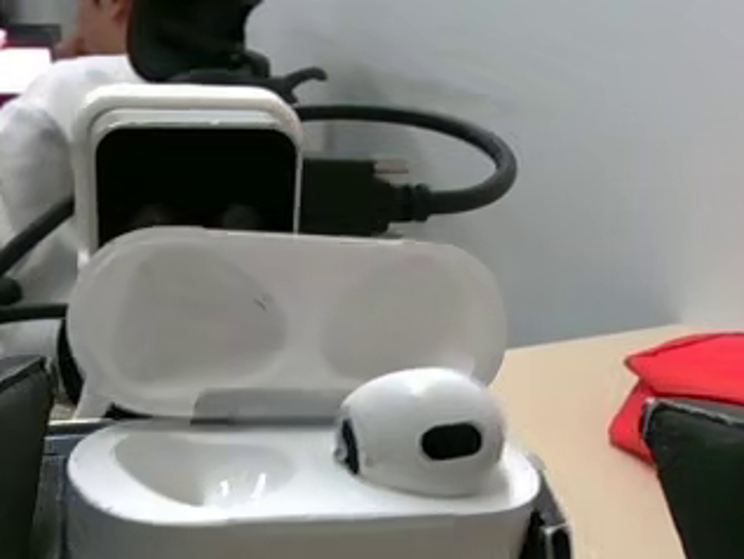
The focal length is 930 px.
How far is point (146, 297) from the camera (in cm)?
10.6
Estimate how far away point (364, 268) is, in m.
0.111
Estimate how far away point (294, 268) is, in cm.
11.1
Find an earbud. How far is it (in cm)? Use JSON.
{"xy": [421, 428], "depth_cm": 10.0}
